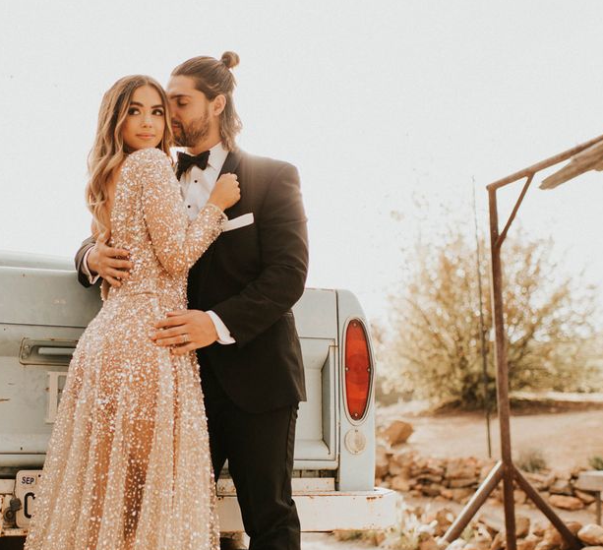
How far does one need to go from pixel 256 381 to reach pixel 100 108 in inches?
38.3

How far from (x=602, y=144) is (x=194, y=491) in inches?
150

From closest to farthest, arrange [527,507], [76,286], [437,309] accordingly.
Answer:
[76,286]
[527,507]
[437,309]

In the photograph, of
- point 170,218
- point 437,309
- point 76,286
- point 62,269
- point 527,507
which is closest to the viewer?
point 170,218

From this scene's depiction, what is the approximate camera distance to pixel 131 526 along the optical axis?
2.33 meters

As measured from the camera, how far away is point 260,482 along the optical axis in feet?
7.86

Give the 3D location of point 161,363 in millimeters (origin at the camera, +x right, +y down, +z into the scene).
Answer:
(-396, 251, 2352)

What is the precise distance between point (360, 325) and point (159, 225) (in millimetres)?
1051

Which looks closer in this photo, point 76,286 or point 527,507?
point 76,286

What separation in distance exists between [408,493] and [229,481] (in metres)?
6.62

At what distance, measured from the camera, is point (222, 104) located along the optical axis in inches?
107

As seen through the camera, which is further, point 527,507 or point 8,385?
point 527,507

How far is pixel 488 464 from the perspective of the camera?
8.92 metres

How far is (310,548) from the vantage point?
696 centimetres

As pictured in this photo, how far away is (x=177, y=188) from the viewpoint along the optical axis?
246cm

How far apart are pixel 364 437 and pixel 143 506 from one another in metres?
1.06

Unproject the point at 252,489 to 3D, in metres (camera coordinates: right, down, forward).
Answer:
(-0.14, 0.62, 2.40)

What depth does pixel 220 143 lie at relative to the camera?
2714 mm

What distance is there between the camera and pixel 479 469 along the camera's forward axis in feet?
29.3

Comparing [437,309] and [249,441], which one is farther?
[437,309]

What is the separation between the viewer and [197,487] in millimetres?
2331

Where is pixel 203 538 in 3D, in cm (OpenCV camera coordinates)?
(-27, 74, 231)

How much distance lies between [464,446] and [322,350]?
31.2 feet
